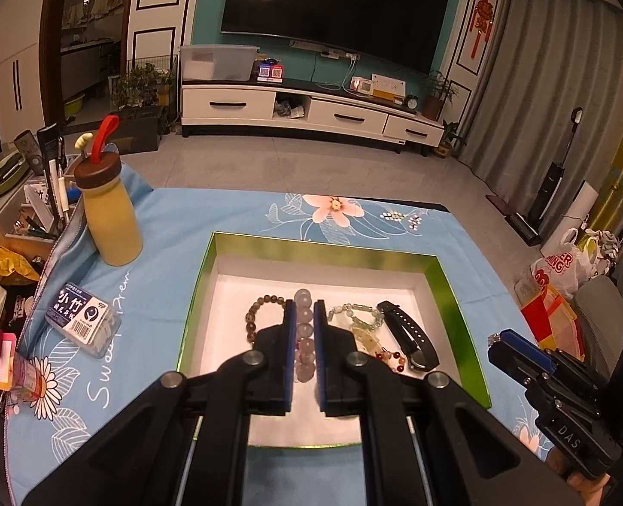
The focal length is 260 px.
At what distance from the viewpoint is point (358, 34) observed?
1.409 meters

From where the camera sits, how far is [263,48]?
142.4cm

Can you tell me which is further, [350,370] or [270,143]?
[270,143]

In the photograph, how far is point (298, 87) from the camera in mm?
1458

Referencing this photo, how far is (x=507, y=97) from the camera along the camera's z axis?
159.7 centimetres

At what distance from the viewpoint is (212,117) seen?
1442 millimetres

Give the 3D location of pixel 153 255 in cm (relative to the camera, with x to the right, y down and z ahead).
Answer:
(-21.2, 0.6, 31.2)

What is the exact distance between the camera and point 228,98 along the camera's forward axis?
137.1cm

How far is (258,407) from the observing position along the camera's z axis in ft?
0.224

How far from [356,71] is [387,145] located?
2.176 feet

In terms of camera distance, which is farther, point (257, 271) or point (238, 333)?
point (257, 271)

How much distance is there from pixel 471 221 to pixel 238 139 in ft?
5.435

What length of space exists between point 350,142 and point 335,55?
705mm

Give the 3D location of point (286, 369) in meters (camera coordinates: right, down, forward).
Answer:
(-0.008, 0.038, 0.079)

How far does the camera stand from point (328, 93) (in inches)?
59.81

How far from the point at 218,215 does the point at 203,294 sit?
185mm

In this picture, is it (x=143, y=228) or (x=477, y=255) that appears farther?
(x=477, y=255)

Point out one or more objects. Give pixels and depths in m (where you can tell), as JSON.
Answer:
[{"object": "open green box", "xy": [325, 247], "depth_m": 0.290}, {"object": "green bead bracelet", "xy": [357, 313]}, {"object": "black band", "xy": [406, 339]}, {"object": "yellow bottle", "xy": [108, 221], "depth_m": 0.243}, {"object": "small clear packet", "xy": [82, 324]}, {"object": "red bead string", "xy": [389, 356]}]
